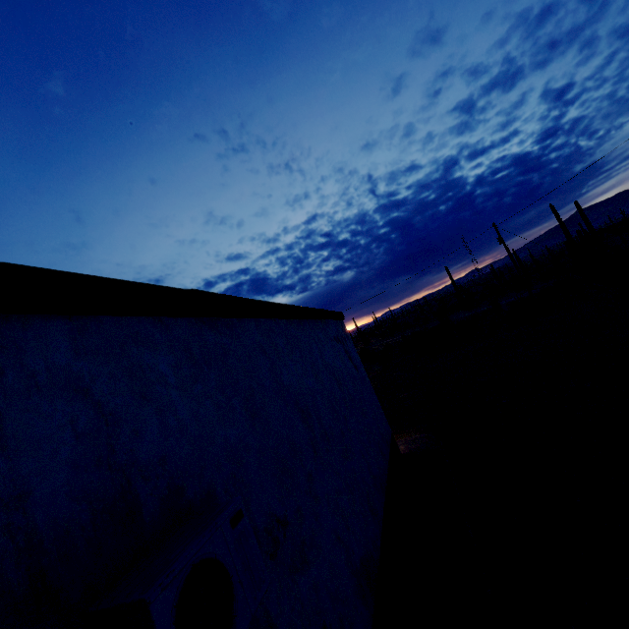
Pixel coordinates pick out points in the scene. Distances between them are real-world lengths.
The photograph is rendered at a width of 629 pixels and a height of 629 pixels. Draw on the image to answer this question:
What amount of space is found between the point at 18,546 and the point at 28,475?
28 cm

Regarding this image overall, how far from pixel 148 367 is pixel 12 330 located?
84 centimetres

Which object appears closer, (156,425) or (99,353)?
(99,353)

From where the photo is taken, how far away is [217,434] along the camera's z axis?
271 centimetres

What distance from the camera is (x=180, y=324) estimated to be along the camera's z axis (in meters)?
2.88

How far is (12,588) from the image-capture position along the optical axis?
1.25 meters

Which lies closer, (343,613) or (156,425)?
(156,425)

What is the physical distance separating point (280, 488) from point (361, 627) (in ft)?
6.33

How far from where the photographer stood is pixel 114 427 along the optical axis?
1.91m

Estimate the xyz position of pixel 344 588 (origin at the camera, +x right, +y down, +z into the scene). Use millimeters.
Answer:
(337, 3078, 3537)

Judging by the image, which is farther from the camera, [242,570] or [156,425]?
[156,425]

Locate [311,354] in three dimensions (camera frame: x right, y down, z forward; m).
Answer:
(-0.07, 0.76, 6.02)

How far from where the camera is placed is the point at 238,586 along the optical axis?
1.72 metres

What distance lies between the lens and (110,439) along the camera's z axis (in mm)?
1858

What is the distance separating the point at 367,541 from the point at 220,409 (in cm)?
348

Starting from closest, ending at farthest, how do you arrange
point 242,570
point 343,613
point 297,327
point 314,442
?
point 242,570 < point 343,613 < point 314,442 < point 297,327

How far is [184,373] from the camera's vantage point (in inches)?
104

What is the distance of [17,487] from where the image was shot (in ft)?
4.57

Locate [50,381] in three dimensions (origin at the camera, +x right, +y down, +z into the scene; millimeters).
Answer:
(-1424, 363, 1697)

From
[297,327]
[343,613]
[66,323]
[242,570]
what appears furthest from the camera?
[297,327]

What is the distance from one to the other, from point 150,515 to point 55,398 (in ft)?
2.89

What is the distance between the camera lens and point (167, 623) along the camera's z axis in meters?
1.32

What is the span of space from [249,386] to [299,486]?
128 centimetres
